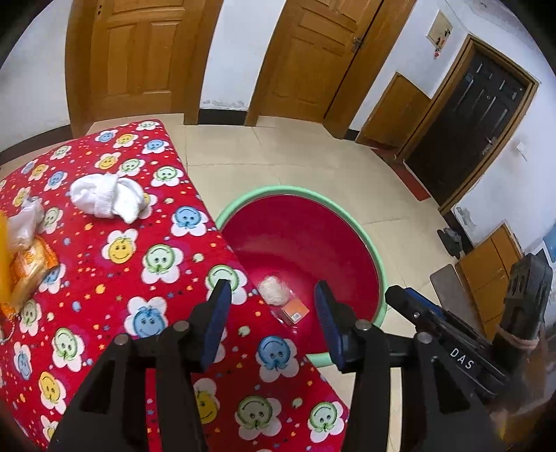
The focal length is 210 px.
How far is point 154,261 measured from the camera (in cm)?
16.0

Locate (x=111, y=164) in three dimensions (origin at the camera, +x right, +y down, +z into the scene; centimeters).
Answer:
(-21.5, -8.5, 20.9)

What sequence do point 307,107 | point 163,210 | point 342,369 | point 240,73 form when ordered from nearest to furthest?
point 342,369, point 163,210, point 240,73, point 307,107

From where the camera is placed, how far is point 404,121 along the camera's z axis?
179.5cm

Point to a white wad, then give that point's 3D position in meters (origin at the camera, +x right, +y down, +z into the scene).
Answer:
(106, 198), at (-0.151, -0.028, 0.146)

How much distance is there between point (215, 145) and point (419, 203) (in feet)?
5.903

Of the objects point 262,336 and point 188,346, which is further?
point 262,336

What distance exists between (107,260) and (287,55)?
5.811ft

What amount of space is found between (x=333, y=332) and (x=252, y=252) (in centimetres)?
32.2

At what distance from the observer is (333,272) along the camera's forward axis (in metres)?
0.377

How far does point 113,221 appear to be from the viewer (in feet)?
0.551

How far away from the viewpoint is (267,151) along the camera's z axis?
1.337 m

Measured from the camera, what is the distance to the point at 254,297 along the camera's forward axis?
174 mm

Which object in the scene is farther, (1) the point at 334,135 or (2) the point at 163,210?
(1) the point at 334,135

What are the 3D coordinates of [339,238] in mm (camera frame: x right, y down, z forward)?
(105, 15, 344)

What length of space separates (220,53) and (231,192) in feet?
2.928

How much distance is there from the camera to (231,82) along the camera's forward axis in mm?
1139

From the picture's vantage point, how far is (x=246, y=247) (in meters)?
0.370
